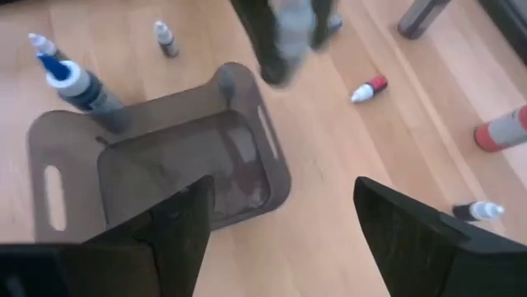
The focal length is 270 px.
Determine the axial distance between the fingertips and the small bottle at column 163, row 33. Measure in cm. 23.6 cm
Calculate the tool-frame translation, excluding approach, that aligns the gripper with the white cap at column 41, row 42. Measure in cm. left by 25.8 cm; up by 6.3 cm
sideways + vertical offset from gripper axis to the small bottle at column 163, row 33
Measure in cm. left by 12.6 cm; up by 7.2 cm
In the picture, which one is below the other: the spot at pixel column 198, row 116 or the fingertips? the fingertips
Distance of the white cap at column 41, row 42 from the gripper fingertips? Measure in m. 0.344 m
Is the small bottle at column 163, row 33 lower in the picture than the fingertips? no
